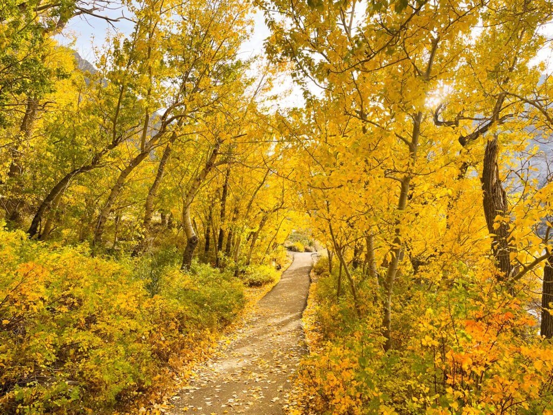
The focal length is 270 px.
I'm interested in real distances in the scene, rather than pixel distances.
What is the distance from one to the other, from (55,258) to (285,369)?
200 inches

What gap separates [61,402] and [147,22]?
7.78 metres

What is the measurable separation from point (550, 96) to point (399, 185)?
292cm

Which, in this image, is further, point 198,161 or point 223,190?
point 223,190

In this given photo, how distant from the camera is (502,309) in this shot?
110 inches

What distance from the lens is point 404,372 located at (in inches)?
150

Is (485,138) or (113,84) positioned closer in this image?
(485,138)

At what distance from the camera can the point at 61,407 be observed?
11.4 ft

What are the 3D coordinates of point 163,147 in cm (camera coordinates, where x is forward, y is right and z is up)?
(1037, -432, 231)

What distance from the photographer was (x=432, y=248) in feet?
21.8

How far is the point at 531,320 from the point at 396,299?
13.6 ft

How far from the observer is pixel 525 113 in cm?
507

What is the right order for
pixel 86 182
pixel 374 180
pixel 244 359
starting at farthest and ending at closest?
pixel 86 182
pixel 244 359
pixel 374 180

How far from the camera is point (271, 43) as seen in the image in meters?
3.80

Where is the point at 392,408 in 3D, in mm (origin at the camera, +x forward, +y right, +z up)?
(2854, 1229, -2119)

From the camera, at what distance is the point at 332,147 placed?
360cm

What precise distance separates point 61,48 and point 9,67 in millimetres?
6645

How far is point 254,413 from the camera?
15.0ft

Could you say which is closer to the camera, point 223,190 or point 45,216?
point 45,216

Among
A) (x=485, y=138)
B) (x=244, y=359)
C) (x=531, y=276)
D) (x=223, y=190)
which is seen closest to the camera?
(x=485, y=138)

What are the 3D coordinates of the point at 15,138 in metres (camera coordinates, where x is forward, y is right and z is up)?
(8.03, -7.76, 2.05)

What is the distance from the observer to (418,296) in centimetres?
627

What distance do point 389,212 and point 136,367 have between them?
4.56 metres
